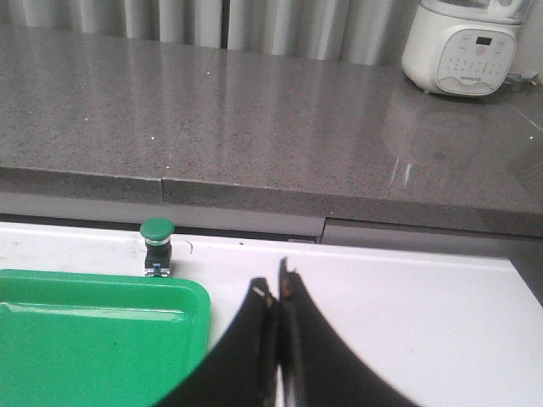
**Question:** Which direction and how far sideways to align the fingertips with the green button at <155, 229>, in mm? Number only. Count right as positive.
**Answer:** -137

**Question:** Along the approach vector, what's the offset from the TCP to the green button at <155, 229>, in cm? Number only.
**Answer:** 34.2

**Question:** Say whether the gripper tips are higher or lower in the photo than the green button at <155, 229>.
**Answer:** lower

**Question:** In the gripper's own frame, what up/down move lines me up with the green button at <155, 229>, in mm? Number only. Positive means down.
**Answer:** 139

